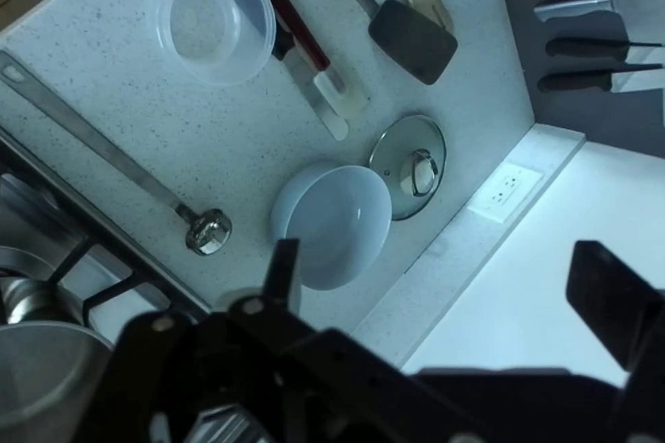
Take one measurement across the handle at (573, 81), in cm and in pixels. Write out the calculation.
True size ~ 12.6 cm
Edges: (538, 82), (611, 81)
Size in the image = sqrt((611 - 538)**2 + (82 - 81)**2) = 73 px
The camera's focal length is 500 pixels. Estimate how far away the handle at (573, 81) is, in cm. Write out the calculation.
Distance from the camera = focal length * true size / size in the image = 500 * 12.6 / 73 = 86.3 cm
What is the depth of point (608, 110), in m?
0.829
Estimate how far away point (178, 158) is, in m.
0.558
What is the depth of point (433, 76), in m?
0.675
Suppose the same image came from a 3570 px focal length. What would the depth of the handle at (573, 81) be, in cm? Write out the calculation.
Distance from the camera = focal length * true size / size in the image = 3570 * 12.6 / 73 = 616.2 cm
